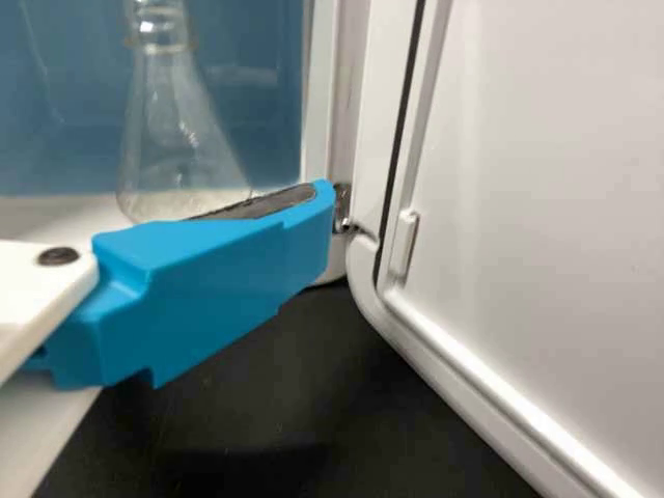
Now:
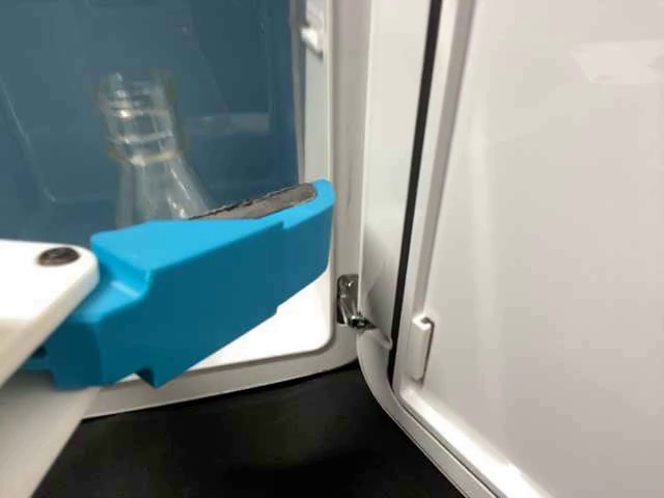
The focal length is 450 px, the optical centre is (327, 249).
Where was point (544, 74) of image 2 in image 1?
out of view
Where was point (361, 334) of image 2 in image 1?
[351, 241]
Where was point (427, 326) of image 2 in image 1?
[413, 218]
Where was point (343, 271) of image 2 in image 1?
[338, 178]
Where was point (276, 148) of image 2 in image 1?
[282, 89]
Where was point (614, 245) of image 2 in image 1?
[584, 98]
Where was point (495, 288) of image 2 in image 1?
[477, 168]
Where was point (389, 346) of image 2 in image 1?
[376, 246]
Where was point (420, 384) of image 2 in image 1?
[403, 282]
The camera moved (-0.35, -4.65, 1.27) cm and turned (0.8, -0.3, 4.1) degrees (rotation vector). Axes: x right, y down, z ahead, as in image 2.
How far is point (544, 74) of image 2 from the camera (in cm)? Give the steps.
Match in image 1: out of view, so can't triangulate
Estimated depth ~ 12.2 cm
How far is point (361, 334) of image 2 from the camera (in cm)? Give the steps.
Match in image 1: (351, 241)
Lens distortion: small
With the camera's turn undone = (351, 241) rotated by (-0.8, 0.3, -4.1) degrees = (353, 245)
Parallax in y = 245 - 334 = -89 px
Pixels from centre = 245 - 249 = -4 px
Depth = (focal length * move down - pixels from centre * move ahead) / parallax = (450 * (-4.65) - (-4) * 1.27) / (-89) = (-2092.5 - (-5.08)) / (-89) = -2087.42 / (-89) = 23.5 cm
